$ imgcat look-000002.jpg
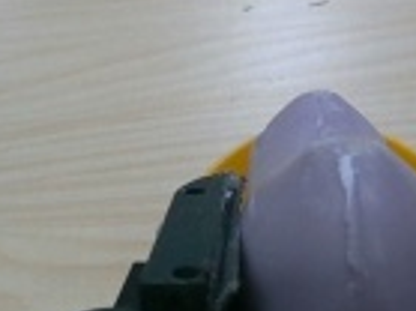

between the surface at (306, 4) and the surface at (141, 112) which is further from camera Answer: the surface at (306, 4)
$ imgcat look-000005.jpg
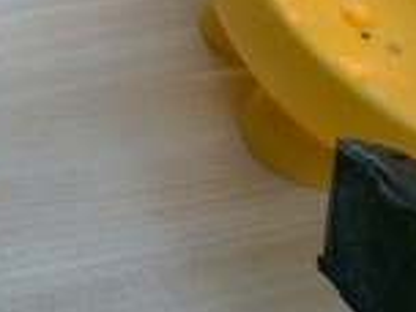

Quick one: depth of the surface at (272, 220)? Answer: about 6.3 inches
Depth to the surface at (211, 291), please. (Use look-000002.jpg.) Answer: about 3.0 inches
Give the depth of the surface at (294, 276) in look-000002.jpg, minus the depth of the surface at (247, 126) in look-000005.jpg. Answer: -3.6 inches
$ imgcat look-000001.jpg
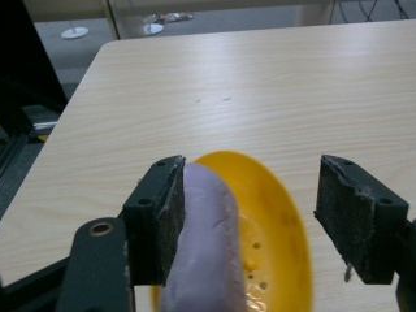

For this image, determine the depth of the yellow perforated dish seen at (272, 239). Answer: about 6.4 inches
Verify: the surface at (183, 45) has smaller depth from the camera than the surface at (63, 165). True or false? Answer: false
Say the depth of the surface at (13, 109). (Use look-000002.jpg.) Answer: about 10.5 inches
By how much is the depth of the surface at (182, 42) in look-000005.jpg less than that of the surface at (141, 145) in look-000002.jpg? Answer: 2.3 inches
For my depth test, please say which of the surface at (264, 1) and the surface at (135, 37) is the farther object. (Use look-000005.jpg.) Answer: the surface at (135, 37)
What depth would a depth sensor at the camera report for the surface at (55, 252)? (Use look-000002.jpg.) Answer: about 8.3 inches
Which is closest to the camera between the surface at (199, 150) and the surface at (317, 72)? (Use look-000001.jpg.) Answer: the surface at (199, 150)
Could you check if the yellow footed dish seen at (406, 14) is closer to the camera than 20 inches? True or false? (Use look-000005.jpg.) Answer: true
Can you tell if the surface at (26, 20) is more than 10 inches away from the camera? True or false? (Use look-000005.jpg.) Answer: false
